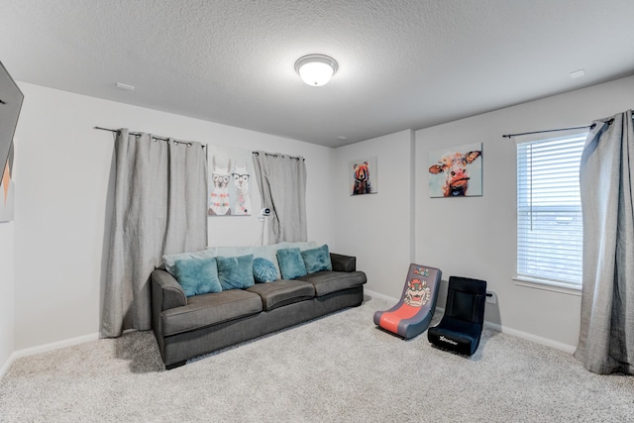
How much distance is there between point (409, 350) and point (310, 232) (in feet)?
8.40

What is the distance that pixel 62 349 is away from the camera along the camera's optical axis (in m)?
2.75

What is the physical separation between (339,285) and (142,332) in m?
2.30

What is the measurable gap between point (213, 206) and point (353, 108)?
7.06 ft

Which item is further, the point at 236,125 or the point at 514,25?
the point at 236,125

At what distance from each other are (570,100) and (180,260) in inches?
168

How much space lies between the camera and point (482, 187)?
339 cm

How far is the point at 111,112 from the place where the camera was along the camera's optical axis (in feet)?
9.99

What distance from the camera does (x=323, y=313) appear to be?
3549mm

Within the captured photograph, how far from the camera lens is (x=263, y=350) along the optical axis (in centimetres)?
276

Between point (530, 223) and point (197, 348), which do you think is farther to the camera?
point (530, 223)

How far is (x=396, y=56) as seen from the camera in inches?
84.0

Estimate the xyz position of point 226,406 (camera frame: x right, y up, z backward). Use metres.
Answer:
(-0.63, -1.35, -1.97)

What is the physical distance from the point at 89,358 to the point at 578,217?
4.75 metres

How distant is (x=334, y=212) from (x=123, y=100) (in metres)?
3.48

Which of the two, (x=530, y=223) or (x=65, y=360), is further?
(x=530, y=223)

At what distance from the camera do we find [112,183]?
3068 mm

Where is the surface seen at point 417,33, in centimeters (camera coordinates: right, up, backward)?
(65, 116, -185)

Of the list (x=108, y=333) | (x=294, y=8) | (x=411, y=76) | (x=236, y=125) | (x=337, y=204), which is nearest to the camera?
(x=294, y=8)

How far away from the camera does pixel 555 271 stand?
2879mm

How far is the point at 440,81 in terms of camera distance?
100 inches

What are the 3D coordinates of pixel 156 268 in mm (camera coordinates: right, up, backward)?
(-1815, -648, -3205)

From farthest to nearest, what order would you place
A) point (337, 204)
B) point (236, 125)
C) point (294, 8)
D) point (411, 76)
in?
point (337, 204) → point (236, 125) → point (411, 76) → point (294, 8)
